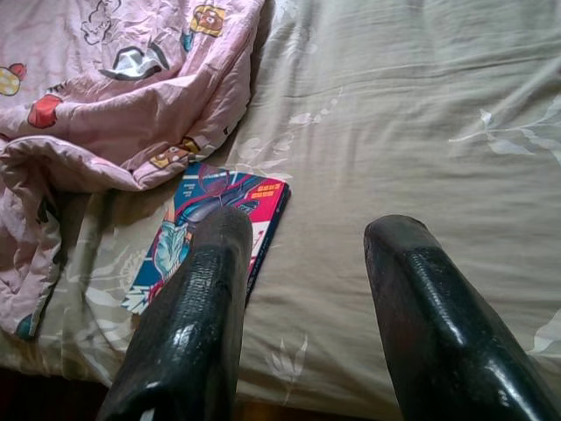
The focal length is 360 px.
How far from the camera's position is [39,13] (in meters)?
0.748

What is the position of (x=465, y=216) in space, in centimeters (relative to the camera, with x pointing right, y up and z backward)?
(17.7, -0.4, -34.3)

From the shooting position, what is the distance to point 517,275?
30.9 centimetres

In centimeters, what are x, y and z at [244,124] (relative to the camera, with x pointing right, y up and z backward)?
(-5.4, 12.0, -48.4)

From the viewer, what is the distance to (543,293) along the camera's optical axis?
29.7cm

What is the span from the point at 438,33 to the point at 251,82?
0.249 metres

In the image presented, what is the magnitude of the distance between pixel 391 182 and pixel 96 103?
1.346 feet

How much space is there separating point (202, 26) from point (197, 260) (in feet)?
1.888

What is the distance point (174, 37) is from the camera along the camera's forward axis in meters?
0.552

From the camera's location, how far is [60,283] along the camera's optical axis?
0.490 metres

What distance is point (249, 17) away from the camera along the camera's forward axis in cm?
49.3

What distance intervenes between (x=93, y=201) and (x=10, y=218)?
0.379 ft

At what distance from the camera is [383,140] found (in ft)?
1.326

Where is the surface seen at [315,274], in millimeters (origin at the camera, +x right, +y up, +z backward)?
(33, -66, -375)

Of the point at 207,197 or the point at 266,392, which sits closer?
the point at 266,392

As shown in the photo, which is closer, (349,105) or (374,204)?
(374,204)

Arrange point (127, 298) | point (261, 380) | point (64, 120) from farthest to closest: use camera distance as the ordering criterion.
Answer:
1. point (64, 120)
2. point (127, 298)
3. point (261, 380)

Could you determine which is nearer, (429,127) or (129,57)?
(429,127)

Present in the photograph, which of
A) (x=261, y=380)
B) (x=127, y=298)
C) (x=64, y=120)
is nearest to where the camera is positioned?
(x=261, y=380)

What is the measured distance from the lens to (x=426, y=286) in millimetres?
65

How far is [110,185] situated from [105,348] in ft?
0.699

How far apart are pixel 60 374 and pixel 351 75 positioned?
0.564 metres

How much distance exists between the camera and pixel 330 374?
34.6cm
